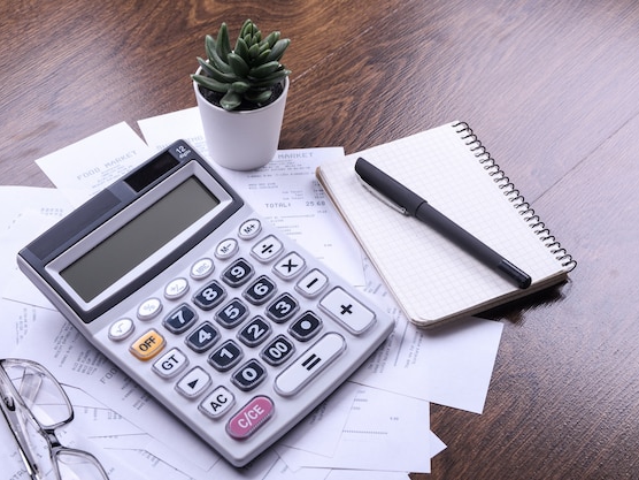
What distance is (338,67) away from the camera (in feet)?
3.38

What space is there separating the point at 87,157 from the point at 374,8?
0.40 m

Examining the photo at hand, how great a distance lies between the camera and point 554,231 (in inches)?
36.0

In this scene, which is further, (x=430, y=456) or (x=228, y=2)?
(x=228, y=2)

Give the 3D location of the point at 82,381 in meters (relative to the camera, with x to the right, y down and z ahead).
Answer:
(-0.22, 0.13, 0.79)

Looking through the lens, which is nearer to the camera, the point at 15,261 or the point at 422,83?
the point at 15,261

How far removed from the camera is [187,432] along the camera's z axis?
76 cm

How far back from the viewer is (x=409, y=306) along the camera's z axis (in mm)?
839

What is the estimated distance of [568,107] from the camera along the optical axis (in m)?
1.02

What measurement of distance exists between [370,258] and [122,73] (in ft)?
1.22

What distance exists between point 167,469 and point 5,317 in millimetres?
226

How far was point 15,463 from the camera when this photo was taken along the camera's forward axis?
0.75 m

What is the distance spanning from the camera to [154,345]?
0.78 metres

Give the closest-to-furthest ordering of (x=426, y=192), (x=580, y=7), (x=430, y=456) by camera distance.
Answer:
1. (x=430, y=456)
2. (x=426, y=192)
3. (x=580, y=7)

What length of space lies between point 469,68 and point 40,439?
25.2 inches

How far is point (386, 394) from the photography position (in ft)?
2.62

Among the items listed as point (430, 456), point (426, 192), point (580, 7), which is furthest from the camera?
point (580, 7)

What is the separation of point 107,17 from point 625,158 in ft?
2.07

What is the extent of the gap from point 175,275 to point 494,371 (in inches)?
12.5

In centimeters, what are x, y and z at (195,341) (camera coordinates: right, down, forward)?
(-11, 9, 78)

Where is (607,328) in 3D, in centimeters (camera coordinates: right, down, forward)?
(28, 9, 85)

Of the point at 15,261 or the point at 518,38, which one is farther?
the point at 518,38

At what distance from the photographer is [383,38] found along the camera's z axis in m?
1.06
